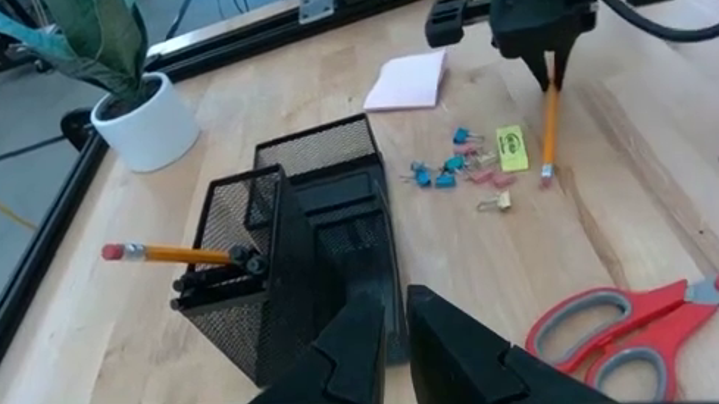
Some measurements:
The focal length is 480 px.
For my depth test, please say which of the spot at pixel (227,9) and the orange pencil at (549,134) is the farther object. the spot at pixel (227,9)
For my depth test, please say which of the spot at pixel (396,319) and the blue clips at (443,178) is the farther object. the blue clips at (443,178)
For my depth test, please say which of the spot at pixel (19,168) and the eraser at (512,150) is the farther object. the spot at pixel (19,168)
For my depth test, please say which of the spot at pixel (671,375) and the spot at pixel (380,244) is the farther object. the spot at pixel (380,244)
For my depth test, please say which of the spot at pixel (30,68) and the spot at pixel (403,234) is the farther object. the spot at pixel (30,68)
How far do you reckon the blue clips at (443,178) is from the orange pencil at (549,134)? roughly 8.8 centimetres
